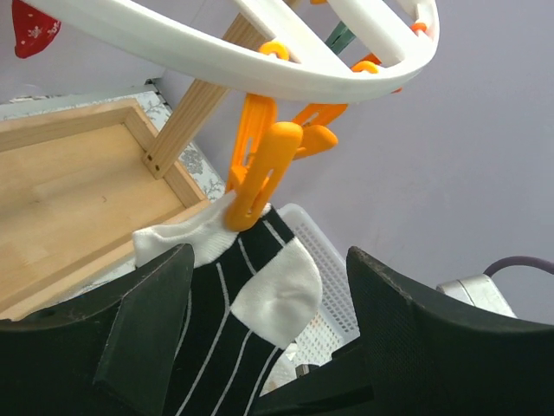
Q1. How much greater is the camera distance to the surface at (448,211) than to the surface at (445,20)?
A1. The surface at (448,211) is farther by 9.3 centimeters.

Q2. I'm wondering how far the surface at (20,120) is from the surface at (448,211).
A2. Approximately 64.2 centimeters.

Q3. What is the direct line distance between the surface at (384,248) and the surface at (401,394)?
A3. Close to 57.0 centimeters.

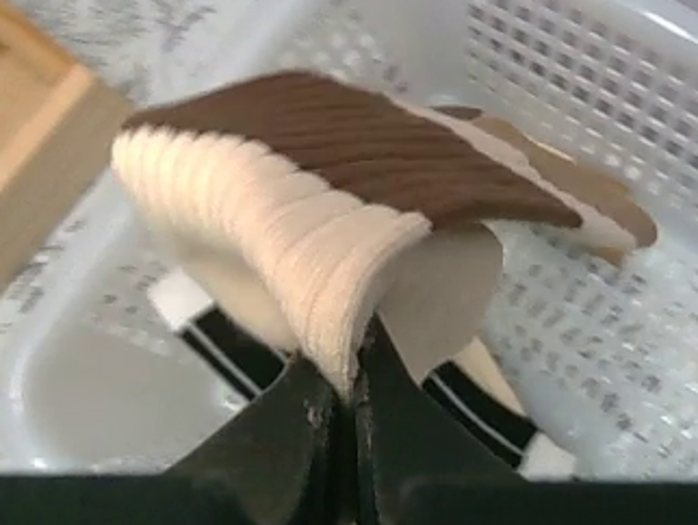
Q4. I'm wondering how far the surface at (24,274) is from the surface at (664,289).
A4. Approximately 31.1 centimeters.

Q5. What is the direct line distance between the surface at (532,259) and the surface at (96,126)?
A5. Close to 21.9 centimeters.

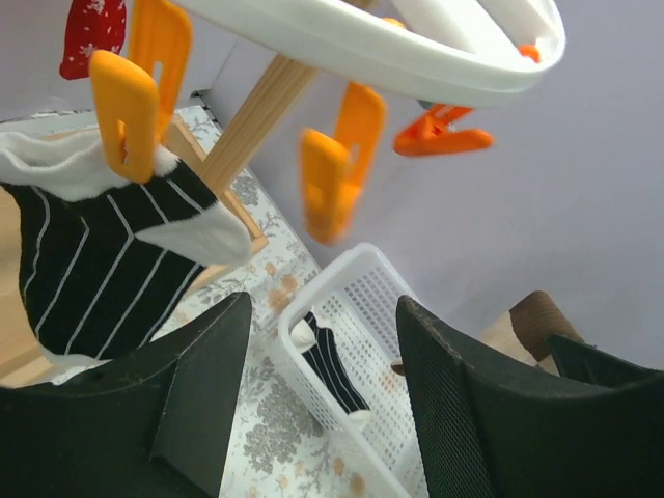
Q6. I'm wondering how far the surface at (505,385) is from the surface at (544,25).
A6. Approximately 18.2 centimeters.

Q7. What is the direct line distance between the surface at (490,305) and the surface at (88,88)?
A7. Close to 65.8 centimeters.

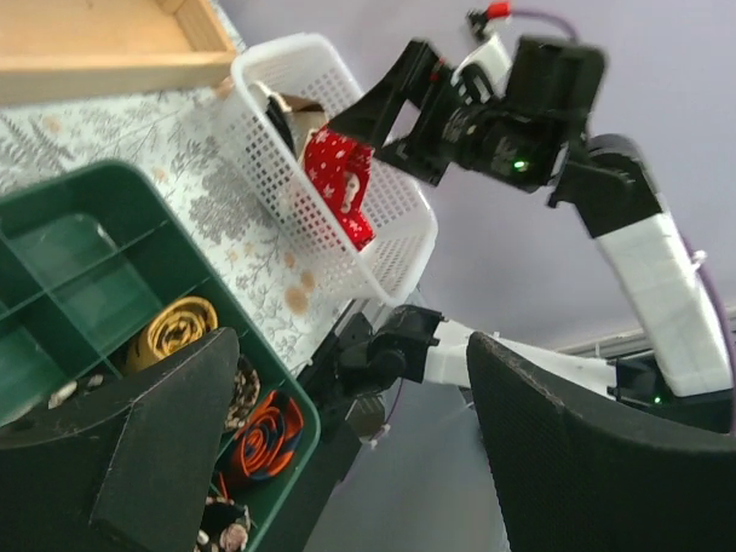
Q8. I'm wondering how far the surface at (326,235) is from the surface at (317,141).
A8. Approximately 12.8 centimeters.

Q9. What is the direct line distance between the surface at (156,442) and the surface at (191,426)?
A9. Close to 1.9 centimeters.

